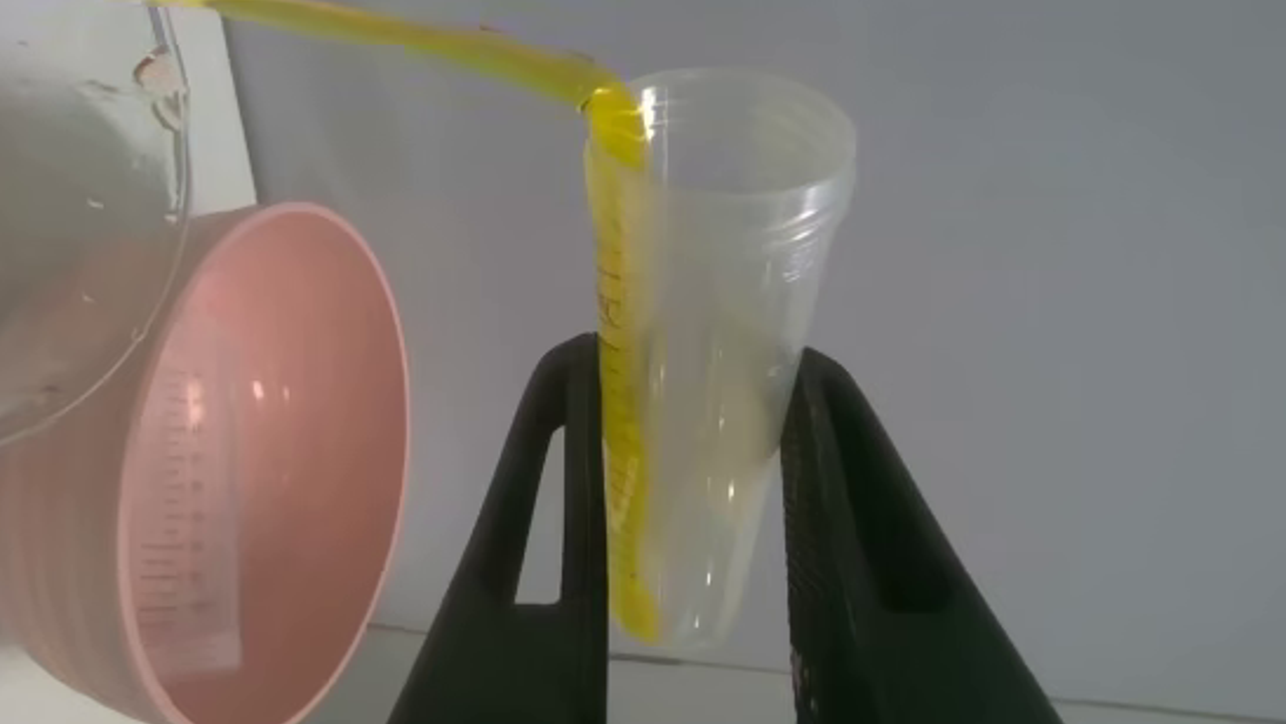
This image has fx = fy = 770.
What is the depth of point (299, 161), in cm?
29.7
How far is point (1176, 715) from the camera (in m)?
0.387
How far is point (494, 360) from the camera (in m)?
0.334
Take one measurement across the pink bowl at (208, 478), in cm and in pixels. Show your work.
Real size ≈ 14.2 cm
Edges: (52, 673), (396, 316)
Apparent size = √((396 - 52)² + (673 - 316)²) = 496 px
